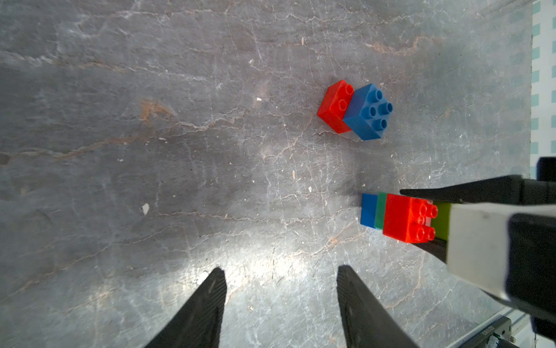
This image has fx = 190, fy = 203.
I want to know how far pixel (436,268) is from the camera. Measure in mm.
Depth: 278 mm.
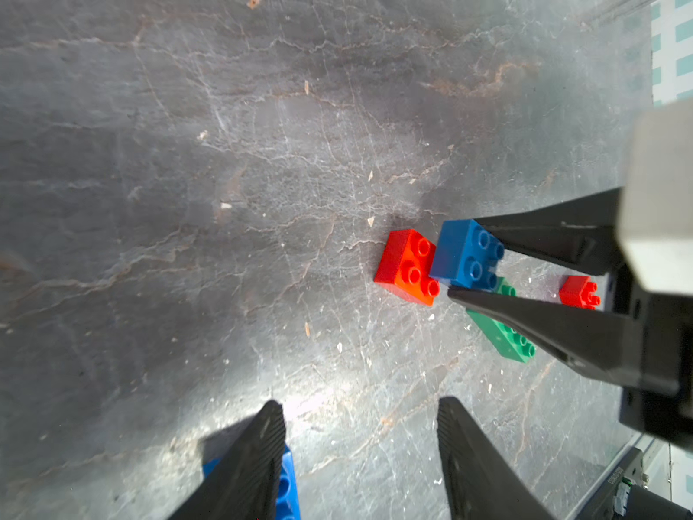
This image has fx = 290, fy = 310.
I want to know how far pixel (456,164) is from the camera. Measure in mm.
Depth: 207 mm.
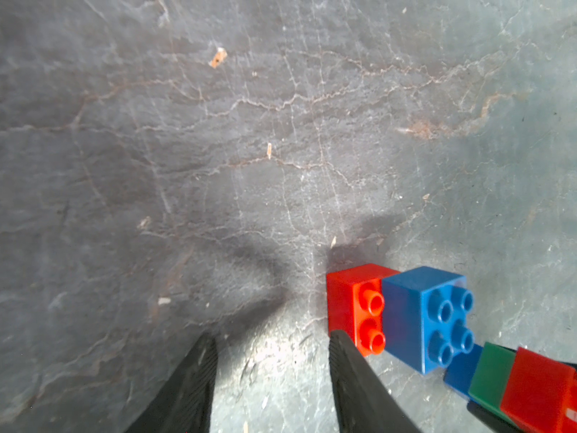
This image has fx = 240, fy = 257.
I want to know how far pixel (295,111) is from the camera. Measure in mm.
Depth: 112 mm.
